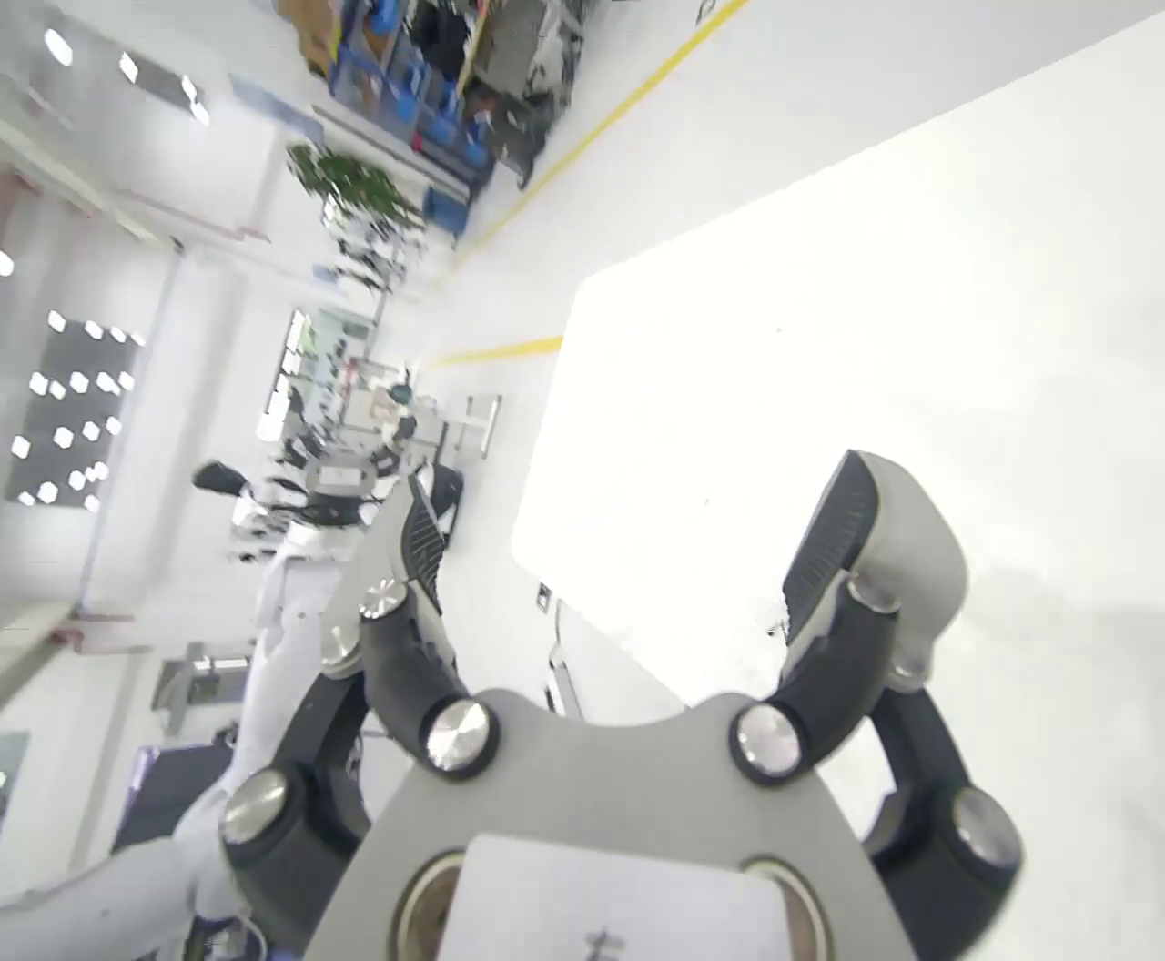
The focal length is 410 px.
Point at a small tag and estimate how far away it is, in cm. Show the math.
Location: (528, 899)
Edges: (454, 898), (783, 898)
Span in pixels = 783 - 454 = 329 px
Physical span ≈ 3.5 cm
Depth = focal length × physical span / span in pixels = 410 × 3.5 / 329 = 4.4 cm
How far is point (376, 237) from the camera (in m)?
6.016
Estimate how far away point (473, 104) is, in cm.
388.4
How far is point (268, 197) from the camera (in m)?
5.947
